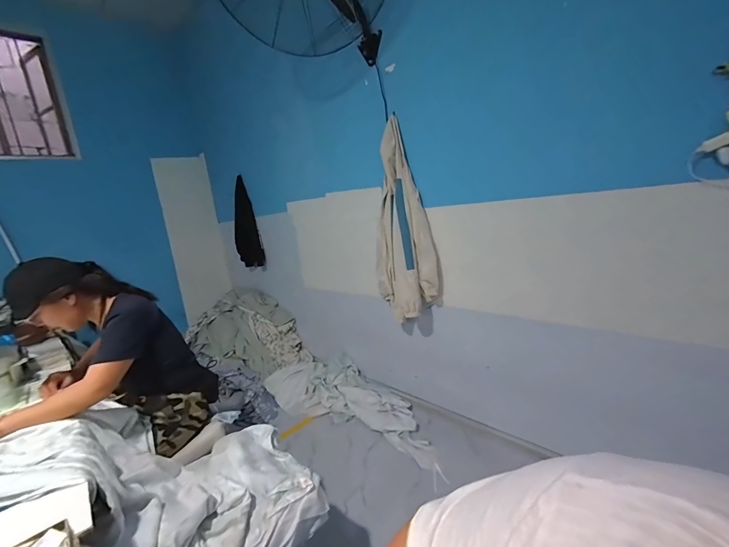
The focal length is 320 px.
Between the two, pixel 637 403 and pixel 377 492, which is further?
pixel 377 492

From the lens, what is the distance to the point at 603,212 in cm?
115.1

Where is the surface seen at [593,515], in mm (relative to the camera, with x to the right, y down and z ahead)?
(118, 124, 166)

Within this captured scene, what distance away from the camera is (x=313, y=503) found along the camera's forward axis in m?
0.981

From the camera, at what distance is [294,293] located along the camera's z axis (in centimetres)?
270.7

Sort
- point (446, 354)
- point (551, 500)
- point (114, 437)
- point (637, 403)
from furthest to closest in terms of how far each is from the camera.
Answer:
point (446, 354), point (637, 403), point (114, 437), point (551, 500)

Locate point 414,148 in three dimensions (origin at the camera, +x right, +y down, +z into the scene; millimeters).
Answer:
(283, -704, 1836)

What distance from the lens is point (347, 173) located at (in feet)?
6.636

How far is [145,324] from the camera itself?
117.1 cm

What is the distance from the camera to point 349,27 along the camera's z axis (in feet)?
4.748

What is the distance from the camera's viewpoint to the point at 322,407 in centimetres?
206.4

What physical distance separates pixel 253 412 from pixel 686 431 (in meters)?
2.210

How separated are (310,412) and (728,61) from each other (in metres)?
2.256

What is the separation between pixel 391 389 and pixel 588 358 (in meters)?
1.160

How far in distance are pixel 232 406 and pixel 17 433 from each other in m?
1.481

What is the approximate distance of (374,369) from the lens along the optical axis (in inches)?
87.91

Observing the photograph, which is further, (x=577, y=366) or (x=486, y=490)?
(x=577, y=366)

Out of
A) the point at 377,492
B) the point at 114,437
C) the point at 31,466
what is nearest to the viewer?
the point at 31,466

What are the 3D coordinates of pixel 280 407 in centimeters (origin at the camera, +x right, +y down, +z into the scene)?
(-56.2, 90.0, 217.6)

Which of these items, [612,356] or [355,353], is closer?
[612,356]

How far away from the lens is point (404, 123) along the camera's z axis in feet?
5.821

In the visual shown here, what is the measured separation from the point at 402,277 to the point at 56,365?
5.408ft

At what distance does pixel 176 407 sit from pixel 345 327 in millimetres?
1305
